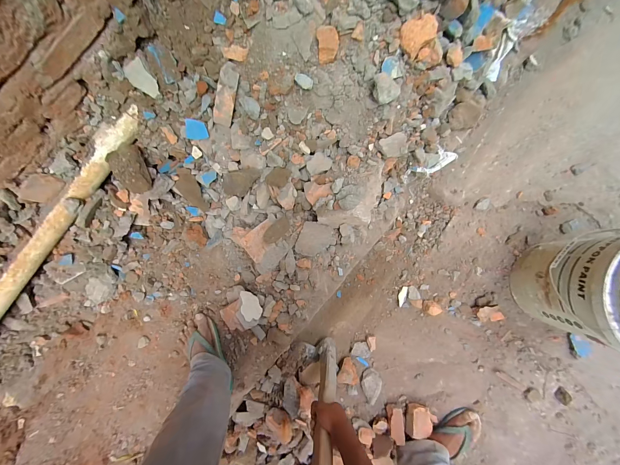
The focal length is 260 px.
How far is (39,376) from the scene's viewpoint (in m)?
0.86

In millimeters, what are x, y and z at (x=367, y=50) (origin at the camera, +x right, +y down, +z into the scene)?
(141, -447, 645)

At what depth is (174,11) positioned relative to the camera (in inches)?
22.90

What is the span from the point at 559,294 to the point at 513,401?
46.5cm

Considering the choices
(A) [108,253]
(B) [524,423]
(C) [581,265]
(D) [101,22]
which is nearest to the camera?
(D) [101,22]

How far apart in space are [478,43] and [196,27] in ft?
2.32

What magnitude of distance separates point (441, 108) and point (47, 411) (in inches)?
59.28

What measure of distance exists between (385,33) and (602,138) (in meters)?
0.85

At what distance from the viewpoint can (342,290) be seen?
0.95 meters

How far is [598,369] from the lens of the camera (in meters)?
0.87

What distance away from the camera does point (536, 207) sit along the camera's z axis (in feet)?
2.95

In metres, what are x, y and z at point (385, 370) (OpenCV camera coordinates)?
(0.264, 0.487, 0.927)

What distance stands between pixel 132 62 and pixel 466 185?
1.03 metres

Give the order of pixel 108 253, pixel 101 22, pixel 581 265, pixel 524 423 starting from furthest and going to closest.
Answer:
pixel 524 423 → pixel 108 253 → pixel 581 265 → pixel 101 22

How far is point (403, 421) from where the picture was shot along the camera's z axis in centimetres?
86.2

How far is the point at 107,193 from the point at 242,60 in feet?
1.69

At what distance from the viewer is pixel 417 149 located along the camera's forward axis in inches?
28.82

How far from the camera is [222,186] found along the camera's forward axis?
2.719 feet

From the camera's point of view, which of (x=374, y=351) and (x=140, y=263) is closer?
(x=140, y=263)

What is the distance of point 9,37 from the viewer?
18.57 inches

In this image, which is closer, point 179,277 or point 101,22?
point 101,22

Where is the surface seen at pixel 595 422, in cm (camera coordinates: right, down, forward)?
(94.3, 62.9, 87.1)

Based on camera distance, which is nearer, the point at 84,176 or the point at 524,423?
the point at 84,176
